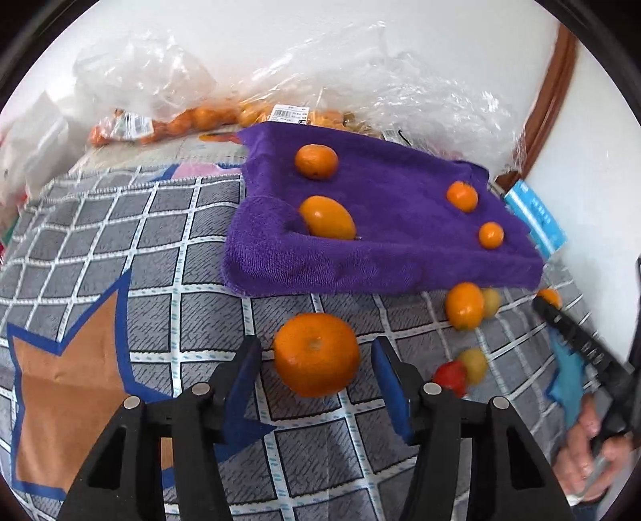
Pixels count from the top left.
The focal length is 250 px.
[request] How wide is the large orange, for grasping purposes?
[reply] ~4 cm
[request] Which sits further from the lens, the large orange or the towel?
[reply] the towel
